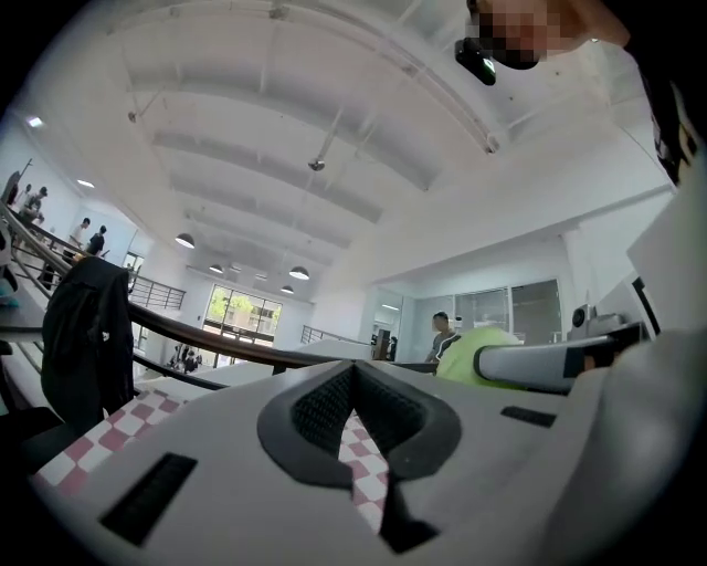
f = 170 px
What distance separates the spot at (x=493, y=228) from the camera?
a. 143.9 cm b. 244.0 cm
a
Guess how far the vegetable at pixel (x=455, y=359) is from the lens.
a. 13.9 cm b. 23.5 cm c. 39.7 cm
a
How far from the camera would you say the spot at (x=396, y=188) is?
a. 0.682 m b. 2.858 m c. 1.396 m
b
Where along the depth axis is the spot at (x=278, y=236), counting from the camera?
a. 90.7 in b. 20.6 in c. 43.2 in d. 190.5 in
d
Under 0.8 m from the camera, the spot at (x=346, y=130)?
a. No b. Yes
a
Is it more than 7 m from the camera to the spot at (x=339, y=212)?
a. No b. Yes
a
